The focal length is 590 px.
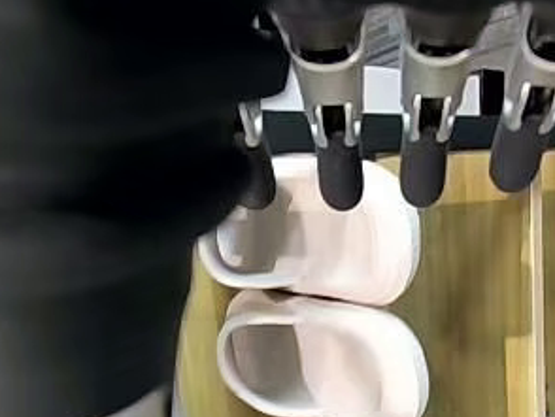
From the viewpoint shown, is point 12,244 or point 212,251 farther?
point 212,251

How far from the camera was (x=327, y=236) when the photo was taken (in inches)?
15.62

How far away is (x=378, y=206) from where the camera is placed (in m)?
0.353

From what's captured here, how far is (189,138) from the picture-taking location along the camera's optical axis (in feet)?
0.189

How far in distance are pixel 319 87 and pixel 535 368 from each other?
1.488 feet

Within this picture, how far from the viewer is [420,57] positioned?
0.133 m

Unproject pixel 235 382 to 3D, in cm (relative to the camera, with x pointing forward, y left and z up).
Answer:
(41.6, 3.0, -12.6)

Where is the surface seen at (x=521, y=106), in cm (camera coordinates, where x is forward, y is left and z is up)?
(14.3, -5.8, 2.4)

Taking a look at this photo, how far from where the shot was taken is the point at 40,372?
0.051 metres

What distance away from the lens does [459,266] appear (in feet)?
1.782

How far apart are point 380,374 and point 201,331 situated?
24.2 centimetres

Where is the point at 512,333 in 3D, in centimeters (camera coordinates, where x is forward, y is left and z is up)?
(50.7, -21.3, -11.0)

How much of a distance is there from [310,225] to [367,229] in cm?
6.1

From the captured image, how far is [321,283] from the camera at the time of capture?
15.91 inches

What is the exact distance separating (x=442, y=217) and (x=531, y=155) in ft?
1.311

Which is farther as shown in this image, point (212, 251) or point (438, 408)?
point (438, 408)

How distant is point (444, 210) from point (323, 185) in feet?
1.325

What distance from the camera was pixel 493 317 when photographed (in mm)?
519

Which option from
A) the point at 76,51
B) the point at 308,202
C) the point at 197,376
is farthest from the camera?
the point at 197,376

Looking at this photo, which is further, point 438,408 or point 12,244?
point 438,408

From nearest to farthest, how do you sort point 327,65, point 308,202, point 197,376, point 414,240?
1. point 327,65
2. point 414,240
3. point 308,202
4. point 197,376

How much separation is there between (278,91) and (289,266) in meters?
0.366

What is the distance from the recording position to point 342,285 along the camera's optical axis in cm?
38.6
